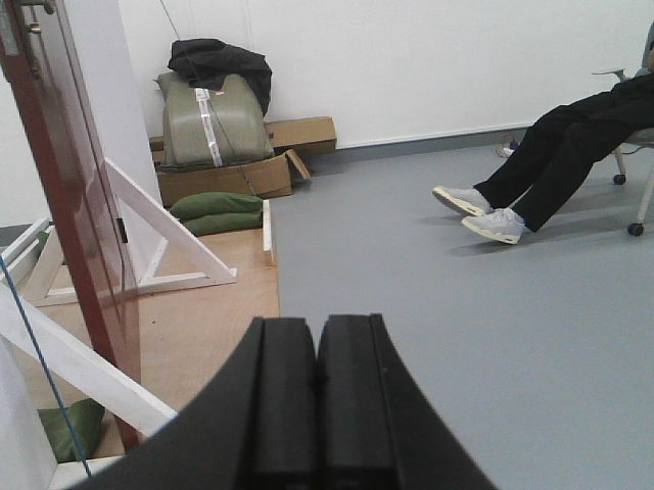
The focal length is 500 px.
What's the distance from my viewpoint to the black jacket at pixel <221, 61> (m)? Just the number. 2.948
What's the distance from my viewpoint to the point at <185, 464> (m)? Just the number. 0.072
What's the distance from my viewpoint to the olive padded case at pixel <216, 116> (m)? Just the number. 2.878
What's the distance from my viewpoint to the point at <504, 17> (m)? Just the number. 3.311
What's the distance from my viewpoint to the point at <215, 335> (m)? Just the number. 1.749
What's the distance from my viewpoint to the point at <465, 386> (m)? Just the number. 1.425
